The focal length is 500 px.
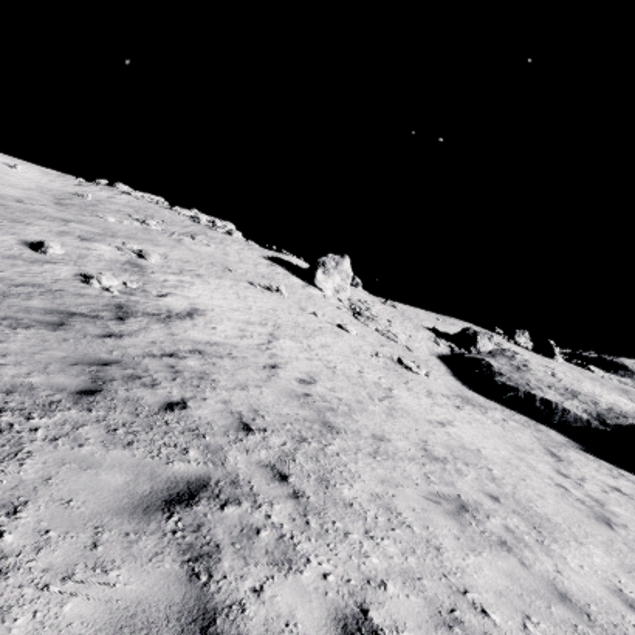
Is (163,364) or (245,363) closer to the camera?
(163,364)

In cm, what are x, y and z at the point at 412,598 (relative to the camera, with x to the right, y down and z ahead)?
(76, 232, 429)

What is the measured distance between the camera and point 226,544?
4121mm

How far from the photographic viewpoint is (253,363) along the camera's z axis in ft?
39.8

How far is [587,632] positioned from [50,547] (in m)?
4.75

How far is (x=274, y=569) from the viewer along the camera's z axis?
4021 mm

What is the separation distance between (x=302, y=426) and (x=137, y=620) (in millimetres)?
5170

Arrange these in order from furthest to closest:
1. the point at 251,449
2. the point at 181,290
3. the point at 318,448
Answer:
1. the point at 181,290
2. the point at 318,448
3. the point at 251,449

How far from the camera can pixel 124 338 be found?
10308 millimetres

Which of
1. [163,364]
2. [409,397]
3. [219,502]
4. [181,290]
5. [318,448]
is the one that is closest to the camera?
[219,502]

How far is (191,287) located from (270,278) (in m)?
11.3

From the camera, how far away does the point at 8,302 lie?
1047 centimetres

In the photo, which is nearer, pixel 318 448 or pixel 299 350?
pixel 318 448

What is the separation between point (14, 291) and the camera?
11508 millimetres

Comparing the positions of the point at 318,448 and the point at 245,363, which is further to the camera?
the point at 245,363

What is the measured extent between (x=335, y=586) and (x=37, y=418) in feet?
11.6

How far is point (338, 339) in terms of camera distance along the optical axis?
23.3 meters

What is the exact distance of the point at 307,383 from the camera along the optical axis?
12.0m

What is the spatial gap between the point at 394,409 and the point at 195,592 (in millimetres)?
9738

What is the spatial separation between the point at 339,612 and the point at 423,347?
103 feet

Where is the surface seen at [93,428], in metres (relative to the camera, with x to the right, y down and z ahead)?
(-2.53, 1.25, 5.40)

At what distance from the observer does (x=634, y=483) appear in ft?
60.4

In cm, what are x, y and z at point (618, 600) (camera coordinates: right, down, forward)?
(330, 313, 600)
